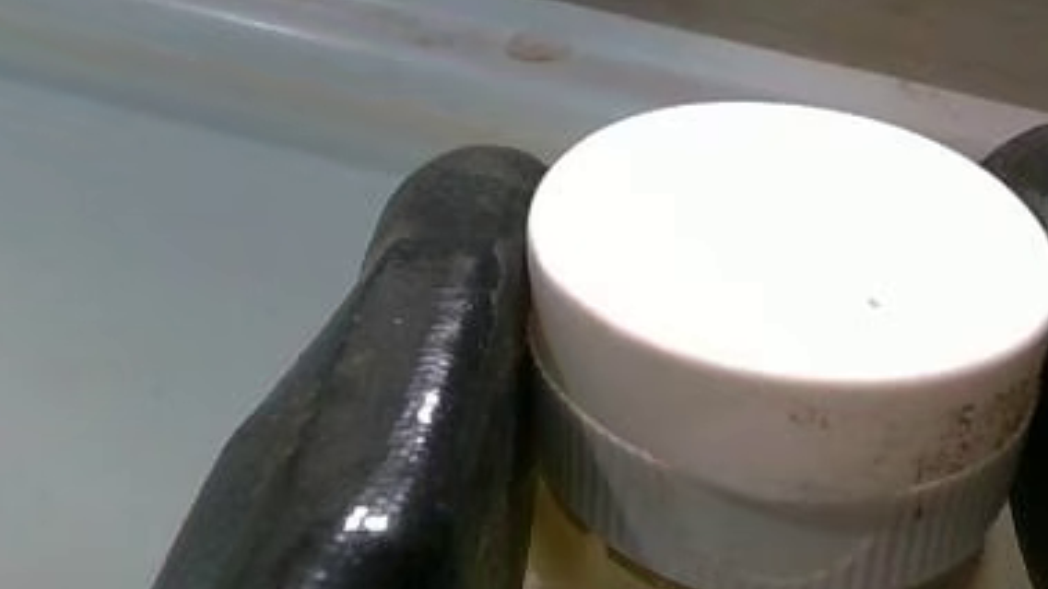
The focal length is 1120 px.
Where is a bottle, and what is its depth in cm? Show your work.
Location: (794, 302)
Endpoints: (541, 452), (1008, 482)
Apparent size = √((1008 − 541)² + (482 − 452)²) = 468 px
Real size ≈ 3.1 cm
Distance = focal length × real size / apparent size = 1120 × 3.1 / 468 = 7.4 cm
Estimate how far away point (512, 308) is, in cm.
7.3
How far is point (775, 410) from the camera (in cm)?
6.5
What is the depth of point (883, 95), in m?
0.142
